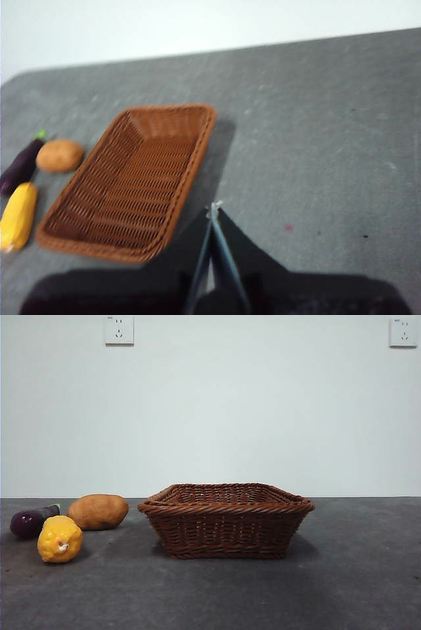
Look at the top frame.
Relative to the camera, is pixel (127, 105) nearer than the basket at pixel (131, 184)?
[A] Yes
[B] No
B
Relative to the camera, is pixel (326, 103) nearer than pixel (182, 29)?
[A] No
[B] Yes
B
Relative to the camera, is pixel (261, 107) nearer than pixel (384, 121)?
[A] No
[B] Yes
A
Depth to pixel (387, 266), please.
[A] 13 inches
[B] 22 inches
A
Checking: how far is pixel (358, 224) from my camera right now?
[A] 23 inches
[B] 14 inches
B
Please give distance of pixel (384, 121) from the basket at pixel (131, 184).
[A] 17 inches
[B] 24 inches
A
